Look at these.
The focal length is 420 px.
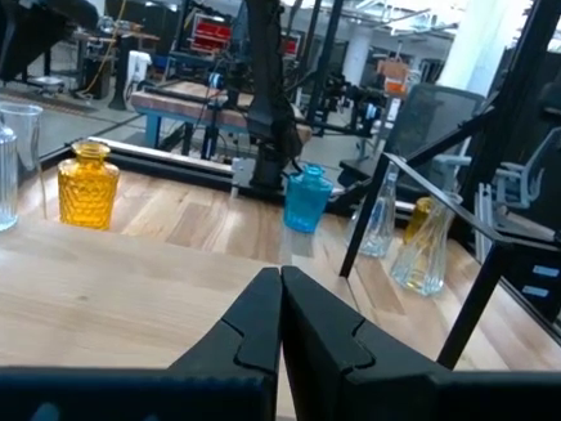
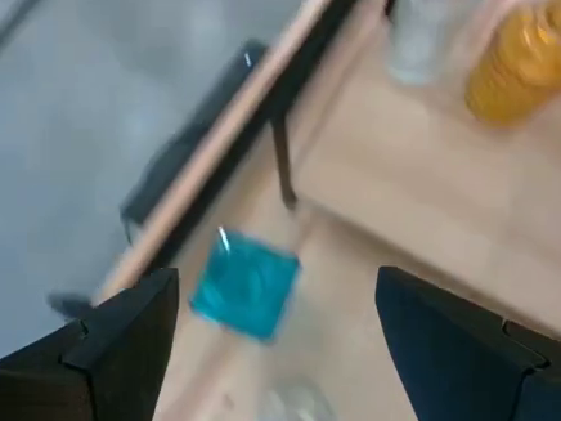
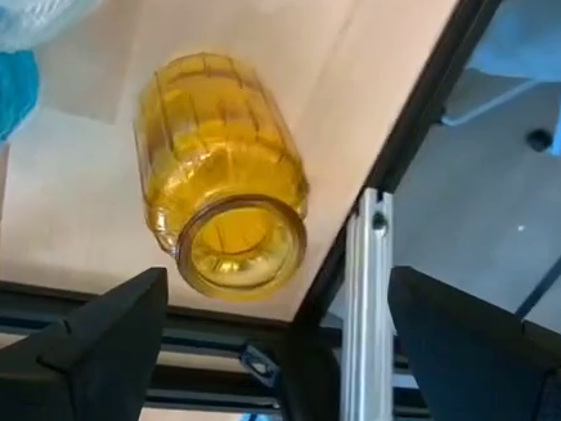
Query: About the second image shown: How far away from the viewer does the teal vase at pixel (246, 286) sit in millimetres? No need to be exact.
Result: 307
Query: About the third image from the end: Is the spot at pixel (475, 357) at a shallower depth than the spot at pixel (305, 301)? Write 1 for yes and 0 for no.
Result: 0
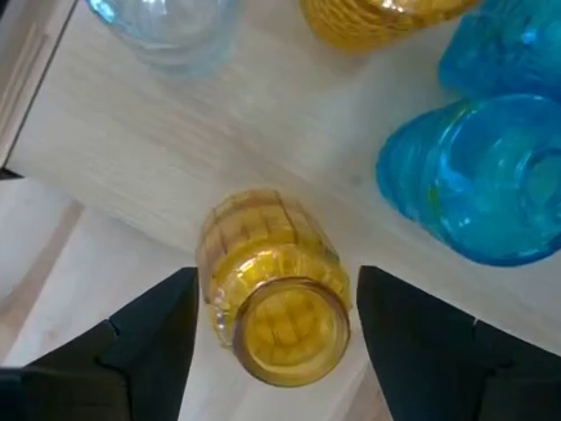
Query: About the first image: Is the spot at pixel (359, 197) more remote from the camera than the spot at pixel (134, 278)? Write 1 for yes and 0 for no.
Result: 1
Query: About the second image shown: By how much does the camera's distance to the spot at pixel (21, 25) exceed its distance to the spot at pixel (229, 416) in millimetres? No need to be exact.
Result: 1131
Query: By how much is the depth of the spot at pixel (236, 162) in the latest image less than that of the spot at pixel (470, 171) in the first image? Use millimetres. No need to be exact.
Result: 552
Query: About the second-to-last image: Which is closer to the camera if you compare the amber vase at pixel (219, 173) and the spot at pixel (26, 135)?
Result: amber vase at pixel (219, 173)
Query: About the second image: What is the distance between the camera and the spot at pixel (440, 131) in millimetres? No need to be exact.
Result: 380
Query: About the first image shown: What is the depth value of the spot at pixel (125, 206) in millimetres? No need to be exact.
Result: 599
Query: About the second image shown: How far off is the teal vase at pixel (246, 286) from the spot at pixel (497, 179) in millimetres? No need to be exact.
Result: 232
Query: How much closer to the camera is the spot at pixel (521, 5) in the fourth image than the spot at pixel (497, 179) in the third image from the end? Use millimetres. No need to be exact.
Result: 215
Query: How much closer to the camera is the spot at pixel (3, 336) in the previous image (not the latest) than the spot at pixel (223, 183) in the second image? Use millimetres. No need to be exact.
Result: 185
